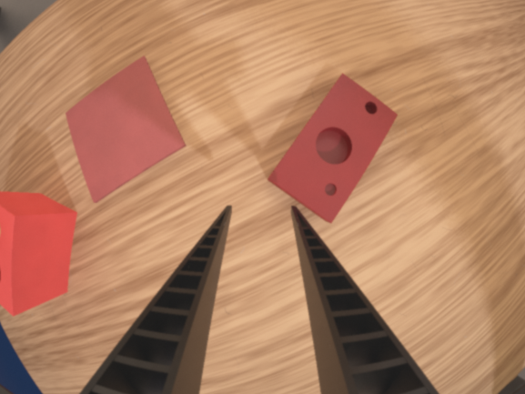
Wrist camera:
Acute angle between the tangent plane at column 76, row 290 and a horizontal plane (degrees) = 0
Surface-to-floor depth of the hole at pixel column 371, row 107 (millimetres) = 9
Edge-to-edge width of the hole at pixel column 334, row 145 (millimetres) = 25
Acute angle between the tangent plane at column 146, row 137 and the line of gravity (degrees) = 90
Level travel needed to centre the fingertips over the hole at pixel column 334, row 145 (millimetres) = 61
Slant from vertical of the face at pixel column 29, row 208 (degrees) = 0
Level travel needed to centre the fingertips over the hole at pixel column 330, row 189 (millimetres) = 45
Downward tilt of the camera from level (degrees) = 90
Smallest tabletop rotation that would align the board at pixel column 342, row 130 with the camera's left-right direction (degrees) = 55
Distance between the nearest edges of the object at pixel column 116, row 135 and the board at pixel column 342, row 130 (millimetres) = 63
